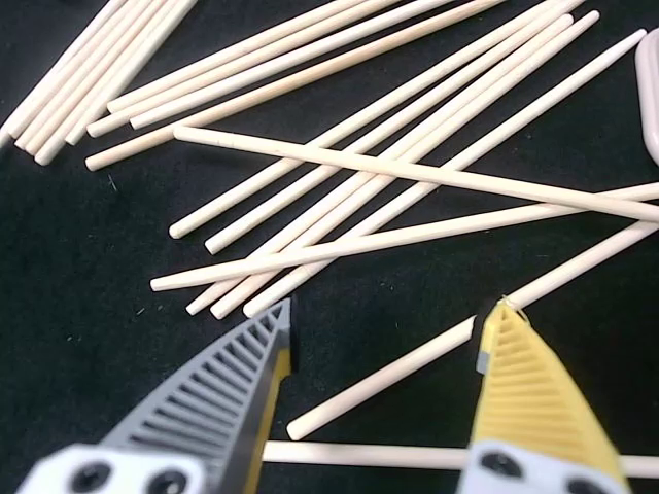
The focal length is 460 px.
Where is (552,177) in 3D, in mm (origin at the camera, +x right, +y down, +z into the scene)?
(85, -28, 176)

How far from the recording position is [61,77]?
199mm

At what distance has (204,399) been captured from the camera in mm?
91

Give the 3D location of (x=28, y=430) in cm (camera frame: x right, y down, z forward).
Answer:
(-10.5, 6.3, 16.4)

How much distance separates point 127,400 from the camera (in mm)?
164

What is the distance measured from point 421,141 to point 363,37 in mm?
56

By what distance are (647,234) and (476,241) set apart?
6.0 cm

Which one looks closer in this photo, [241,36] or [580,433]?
[580,433]

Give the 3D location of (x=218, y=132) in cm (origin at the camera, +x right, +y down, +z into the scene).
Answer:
(-4.2, -4.7, 18.3)

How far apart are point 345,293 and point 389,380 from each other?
3.4 centimetres

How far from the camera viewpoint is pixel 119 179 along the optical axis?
186 mm

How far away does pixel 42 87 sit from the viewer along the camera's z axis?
19.8cm

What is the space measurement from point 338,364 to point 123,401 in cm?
7.7

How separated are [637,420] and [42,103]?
0.255 meters

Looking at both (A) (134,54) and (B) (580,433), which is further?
(A) (134,54)

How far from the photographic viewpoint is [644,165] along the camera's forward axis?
0.174 m

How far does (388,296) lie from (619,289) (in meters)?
0.080

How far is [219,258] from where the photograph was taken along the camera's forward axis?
0.176 metres

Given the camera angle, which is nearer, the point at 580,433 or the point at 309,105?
the point at 580,433

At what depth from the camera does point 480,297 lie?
0.544ft

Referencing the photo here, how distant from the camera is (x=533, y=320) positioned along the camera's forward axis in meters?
0.162
